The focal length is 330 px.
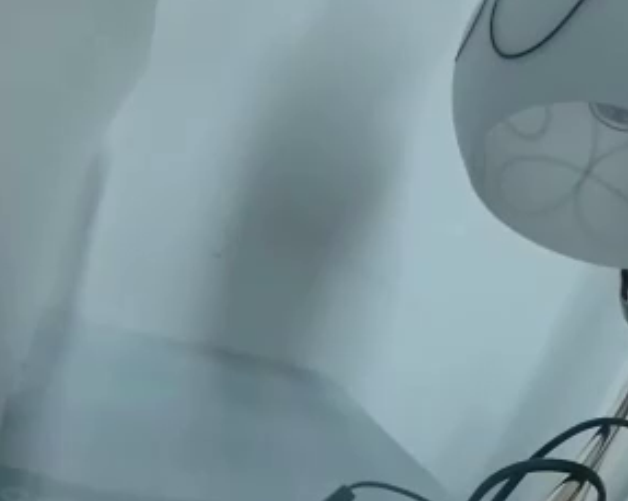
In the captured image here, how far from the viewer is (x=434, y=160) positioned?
54.4 centimetres

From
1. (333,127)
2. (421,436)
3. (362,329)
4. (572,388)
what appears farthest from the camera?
(572,388)

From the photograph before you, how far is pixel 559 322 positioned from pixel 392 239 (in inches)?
32.93

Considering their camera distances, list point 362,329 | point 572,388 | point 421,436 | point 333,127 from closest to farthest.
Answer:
point 333,127
point 362,329
point 421,436
point 572,388

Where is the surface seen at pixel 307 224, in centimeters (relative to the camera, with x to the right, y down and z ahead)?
(-0.9, -3.5, 47.8)

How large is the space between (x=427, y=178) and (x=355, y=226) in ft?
0.499

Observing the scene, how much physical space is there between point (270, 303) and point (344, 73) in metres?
0.311

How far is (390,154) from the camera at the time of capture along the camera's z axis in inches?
19.95

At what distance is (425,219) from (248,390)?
15.25 inches

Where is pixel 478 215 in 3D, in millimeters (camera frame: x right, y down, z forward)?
(310, -85, 619)

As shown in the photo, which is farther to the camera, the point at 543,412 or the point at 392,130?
the point at 543,412

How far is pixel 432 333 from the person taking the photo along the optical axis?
635 mm

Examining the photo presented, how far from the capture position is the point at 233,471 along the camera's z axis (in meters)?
0.229

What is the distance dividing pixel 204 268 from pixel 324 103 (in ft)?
0.798

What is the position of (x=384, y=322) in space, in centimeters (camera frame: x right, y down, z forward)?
(11.7, 12.3, 57.2)

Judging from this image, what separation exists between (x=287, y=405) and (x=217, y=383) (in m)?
0.080

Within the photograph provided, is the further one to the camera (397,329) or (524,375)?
(524,375)

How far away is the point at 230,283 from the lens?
1.468 feet

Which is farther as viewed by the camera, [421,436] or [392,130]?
[421,436]

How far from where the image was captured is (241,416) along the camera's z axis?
0.311 metres

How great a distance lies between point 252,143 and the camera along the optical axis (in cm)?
42.3

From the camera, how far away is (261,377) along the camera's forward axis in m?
0.418

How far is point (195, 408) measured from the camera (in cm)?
30.2
